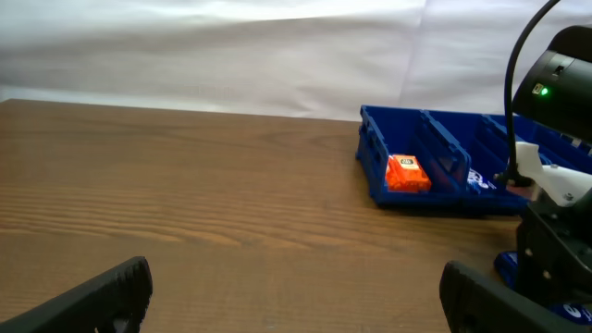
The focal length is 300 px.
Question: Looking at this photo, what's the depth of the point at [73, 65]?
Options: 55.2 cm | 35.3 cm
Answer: 55.2 cm

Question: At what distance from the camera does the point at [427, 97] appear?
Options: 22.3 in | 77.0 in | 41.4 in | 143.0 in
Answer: 22.3 in

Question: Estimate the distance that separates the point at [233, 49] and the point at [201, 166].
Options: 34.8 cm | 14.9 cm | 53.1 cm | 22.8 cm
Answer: 22.8 cm

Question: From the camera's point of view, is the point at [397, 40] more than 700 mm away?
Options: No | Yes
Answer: No

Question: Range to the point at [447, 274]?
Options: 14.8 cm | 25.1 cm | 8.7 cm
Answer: 8.7 cm

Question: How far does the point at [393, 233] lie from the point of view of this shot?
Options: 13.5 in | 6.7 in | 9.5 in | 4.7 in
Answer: 13.5 in

